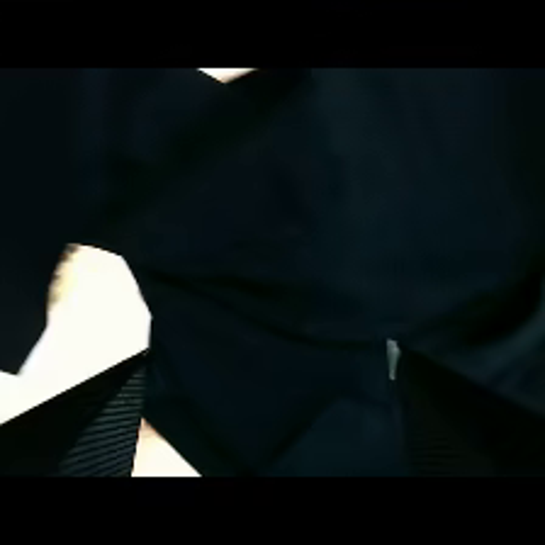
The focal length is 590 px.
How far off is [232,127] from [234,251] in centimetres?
6.7

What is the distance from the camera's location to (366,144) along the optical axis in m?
0.322

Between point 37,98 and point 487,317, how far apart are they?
27.8 centimetres

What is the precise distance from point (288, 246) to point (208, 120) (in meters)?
0.081

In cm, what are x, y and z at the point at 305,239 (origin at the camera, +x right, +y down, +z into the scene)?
(2.9, -2.3, 32.7)

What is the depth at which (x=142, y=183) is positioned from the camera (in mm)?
313

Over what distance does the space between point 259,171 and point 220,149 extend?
0.024m

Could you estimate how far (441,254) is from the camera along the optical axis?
1.135ft

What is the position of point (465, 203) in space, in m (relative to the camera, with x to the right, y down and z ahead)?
(0.124, -0.046, 0.343)

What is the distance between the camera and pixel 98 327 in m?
0.327

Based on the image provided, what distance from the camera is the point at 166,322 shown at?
1.090ft

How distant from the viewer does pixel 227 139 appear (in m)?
0.314

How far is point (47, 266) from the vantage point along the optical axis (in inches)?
12.38

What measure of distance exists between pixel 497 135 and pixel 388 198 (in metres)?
0.072

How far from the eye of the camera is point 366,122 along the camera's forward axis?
31.9 centimetres

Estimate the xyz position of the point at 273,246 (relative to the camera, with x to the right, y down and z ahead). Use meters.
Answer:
(0.011, -0.019, 0.326)

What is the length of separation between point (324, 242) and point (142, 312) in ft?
0.361

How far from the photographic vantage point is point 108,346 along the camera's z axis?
0.330 m
